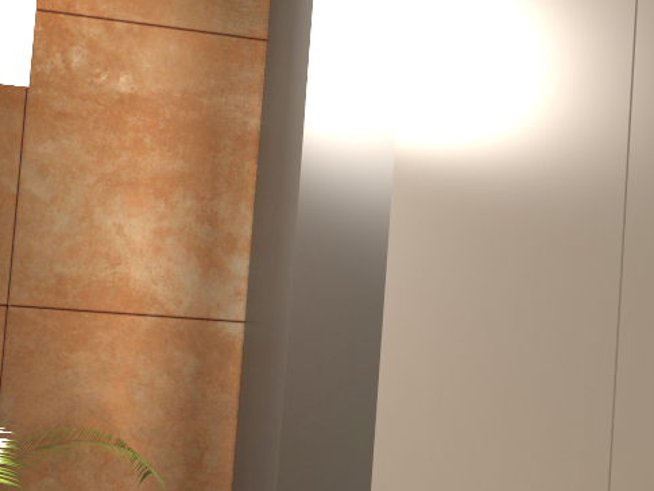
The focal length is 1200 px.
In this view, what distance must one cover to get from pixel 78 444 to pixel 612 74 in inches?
100

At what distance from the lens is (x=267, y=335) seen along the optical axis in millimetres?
3842

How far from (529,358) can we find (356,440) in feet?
3.43

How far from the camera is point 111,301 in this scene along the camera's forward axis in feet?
12.8

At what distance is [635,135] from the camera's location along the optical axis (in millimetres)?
1766

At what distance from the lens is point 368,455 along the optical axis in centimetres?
291

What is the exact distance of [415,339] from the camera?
2.36 meters

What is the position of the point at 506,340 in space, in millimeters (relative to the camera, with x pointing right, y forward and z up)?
(295, 2053, -157)

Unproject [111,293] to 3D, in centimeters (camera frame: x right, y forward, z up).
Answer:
(-71, 391, -16)

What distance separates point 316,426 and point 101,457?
42.5 inches

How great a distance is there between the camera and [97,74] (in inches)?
153

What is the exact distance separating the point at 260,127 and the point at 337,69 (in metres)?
0.96

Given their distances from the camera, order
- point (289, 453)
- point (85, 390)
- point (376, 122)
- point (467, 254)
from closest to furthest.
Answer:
point (467, 254), point (376, 122), point (289, 453), point (85, 390)

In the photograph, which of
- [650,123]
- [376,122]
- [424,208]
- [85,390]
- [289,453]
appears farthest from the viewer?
[85,390]

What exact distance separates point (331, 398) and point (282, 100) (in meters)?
1.20

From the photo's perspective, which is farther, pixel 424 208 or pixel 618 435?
pixel 424 208

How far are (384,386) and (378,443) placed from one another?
12 centimetres

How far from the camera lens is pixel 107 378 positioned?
3906 mm

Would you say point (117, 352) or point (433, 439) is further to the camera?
point (117, 352)

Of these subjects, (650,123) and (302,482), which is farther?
(302,482)

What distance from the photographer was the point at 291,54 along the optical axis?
12.6 ft

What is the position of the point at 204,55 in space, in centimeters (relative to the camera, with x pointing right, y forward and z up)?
(-42, 403, 64)

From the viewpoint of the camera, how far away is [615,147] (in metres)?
1.81
